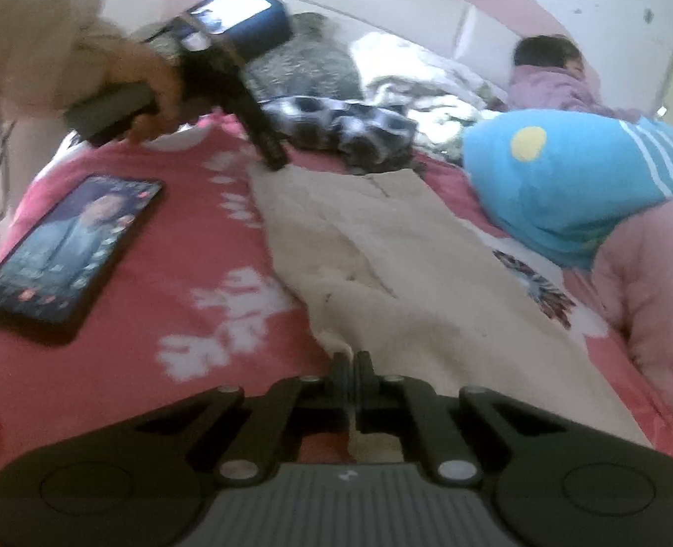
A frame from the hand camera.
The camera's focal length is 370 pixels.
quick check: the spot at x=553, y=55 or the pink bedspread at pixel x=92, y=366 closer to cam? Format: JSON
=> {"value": "pink bedspread at pixel x=92, y=366"}
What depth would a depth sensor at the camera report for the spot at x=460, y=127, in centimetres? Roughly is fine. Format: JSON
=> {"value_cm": 66}
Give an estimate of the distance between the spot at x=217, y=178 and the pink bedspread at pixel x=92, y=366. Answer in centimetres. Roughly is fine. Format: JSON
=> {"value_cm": 22}
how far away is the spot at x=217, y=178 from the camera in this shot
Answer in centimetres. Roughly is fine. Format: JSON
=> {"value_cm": 31}
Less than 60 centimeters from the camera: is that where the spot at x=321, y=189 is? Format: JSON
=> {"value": true}
